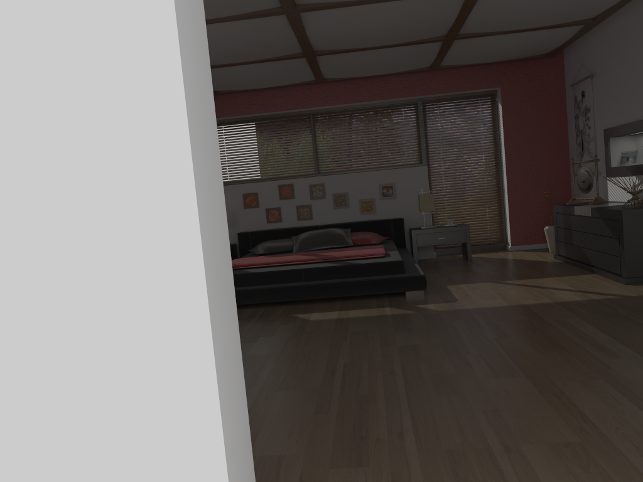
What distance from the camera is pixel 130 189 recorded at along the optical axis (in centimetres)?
102

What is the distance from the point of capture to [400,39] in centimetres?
527

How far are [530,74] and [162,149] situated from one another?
698 centimetres

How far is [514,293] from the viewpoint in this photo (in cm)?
460

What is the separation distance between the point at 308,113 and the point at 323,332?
4.32 metres

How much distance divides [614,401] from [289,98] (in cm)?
585

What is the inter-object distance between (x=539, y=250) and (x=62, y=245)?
268 inches

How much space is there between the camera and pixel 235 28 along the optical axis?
4.48 metres

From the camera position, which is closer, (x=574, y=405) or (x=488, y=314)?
(x=574, y=405)

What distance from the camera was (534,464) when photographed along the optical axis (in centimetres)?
186

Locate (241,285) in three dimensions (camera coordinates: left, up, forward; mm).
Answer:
(737, -413, 5126)

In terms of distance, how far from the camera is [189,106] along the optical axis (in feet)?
3.33

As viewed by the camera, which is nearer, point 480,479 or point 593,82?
point 480,479

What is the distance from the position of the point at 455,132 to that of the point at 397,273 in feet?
10.2

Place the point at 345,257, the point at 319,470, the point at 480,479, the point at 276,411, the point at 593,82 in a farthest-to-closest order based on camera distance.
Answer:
1. the point at 593,82
2. the point at 345,257
3. the point at 276,411
4. the point at 319,470
5. the point at 480,479

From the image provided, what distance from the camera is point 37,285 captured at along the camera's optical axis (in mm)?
1048

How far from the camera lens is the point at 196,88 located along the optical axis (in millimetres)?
1070

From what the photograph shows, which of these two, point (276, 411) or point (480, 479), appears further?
point (276, 411)

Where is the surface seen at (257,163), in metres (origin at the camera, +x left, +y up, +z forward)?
(0.87, 1.06, 7.59)

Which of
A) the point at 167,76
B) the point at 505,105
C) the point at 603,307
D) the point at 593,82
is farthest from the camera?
the point at 505,105

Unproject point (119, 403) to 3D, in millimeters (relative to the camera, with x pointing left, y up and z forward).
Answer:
(383, -309, 1056)

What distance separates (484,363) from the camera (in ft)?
9.61

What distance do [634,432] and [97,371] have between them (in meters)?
1.88
